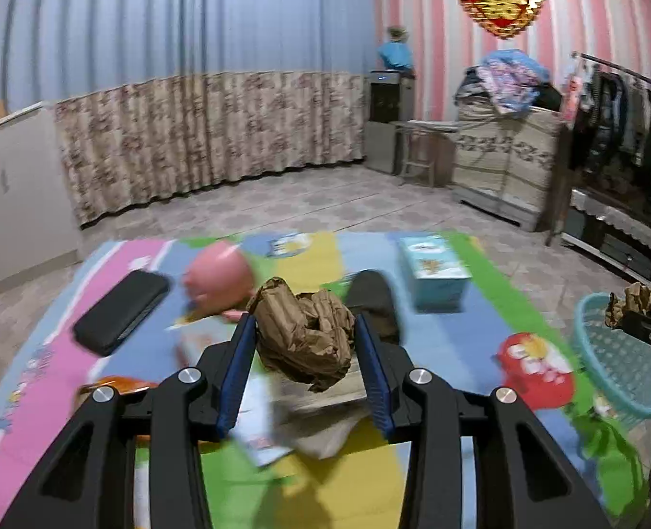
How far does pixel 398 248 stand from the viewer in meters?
0.491

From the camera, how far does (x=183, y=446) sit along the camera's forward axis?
51mm

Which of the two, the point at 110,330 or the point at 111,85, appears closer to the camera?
the point at 110,330

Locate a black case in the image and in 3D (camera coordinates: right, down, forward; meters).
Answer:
(122,312), at (-0.249, 0.064, 0.301)

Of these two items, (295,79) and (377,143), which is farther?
(377,143)

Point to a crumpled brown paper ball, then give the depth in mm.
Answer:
(299,327), 108 mm

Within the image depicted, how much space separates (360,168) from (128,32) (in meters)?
2.460

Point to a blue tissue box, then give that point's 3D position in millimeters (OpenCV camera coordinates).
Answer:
(436, 269), at (139, 7, 355)

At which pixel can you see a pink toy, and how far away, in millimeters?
[220, 279], 315 millimeters

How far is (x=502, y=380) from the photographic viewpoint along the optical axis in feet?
0.838

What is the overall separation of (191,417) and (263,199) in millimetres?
2130

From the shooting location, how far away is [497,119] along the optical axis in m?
1.612

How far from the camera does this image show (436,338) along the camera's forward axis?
12.43 inches

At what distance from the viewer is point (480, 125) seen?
1742 millimetres

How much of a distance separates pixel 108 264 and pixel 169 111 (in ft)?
6.193

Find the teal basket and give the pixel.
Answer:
(616, 374)

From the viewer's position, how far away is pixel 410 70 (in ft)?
7.654

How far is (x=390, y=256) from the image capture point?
466 mm

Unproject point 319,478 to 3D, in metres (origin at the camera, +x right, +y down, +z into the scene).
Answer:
(-0.001, 0.164, 0.183)

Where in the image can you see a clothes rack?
[630,135]

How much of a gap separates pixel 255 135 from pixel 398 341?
94.98 inches

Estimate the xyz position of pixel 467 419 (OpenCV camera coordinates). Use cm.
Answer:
(3.9, 4.3, 6.7)

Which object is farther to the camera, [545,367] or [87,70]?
[87,70]
